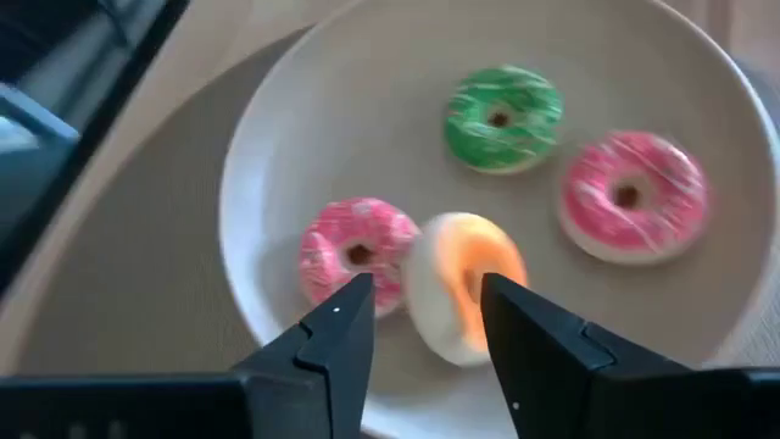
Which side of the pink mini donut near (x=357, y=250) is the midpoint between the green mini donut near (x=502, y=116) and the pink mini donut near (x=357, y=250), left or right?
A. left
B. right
B.
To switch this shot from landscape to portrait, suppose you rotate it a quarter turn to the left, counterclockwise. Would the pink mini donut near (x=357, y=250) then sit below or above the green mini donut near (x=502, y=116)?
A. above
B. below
B.
